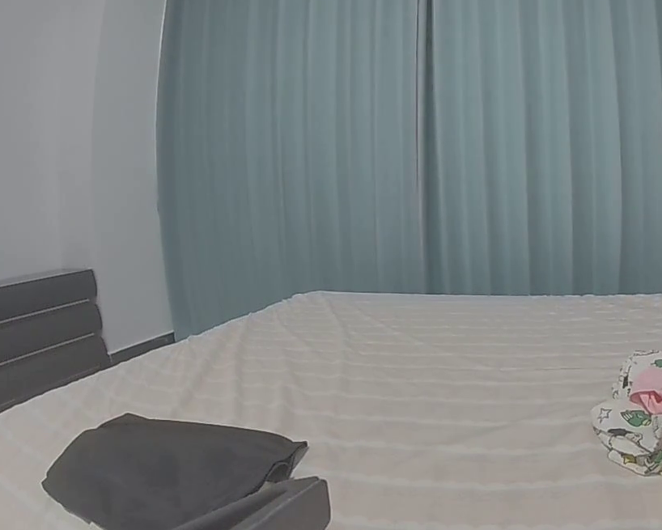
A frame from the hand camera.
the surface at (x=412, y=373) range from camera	3 feet
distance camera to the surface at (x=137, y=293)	9 feet
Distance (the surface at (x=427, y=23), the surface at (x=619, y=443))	7 feet
